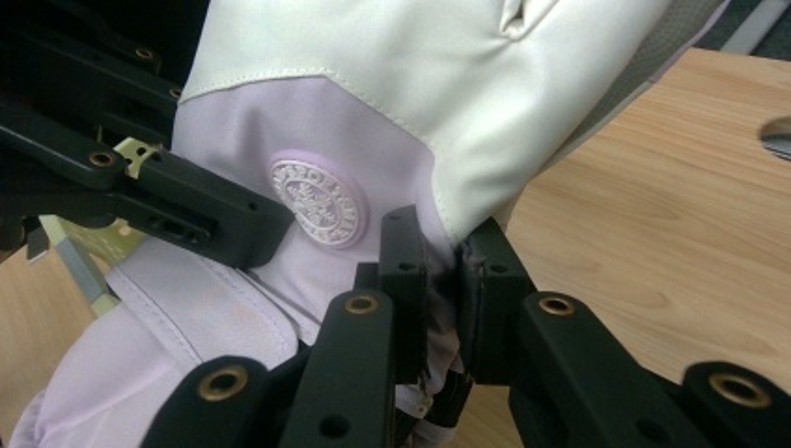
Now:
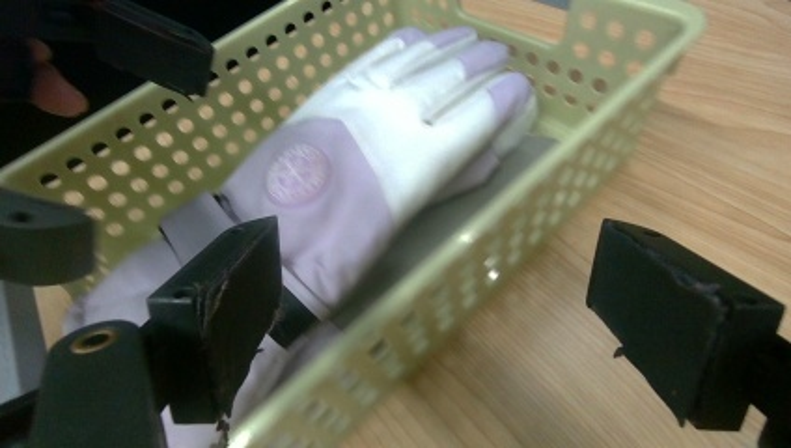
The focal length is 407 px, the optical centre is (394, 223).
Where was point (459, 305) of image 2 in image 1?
hidden
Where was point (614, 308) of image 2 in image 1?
on the gripper
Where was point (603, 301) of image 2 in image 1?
on the gripper
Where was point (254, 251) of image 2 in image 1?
on the gripper
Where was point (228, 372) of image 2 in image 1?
on the gripper
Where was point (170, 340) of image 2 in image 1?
on the gripper
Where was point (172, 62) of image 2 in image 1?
moved
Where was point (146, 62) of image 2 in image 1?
moved
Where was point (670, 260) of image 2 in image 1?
on the gripper
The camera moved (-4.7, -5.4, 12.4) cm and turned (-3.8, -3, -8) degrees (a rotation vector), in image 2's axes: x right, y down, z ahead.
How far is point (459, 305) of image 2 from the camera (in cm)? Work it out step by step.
In image 1: hidden, so can't triangulate
Estimated depth ≈ 17.4 cm
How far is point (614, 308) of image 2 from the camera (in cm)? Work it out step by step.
In image 1: it moves with the camera, so can't triangulate
Estimated depth ≈ 8.8 cm
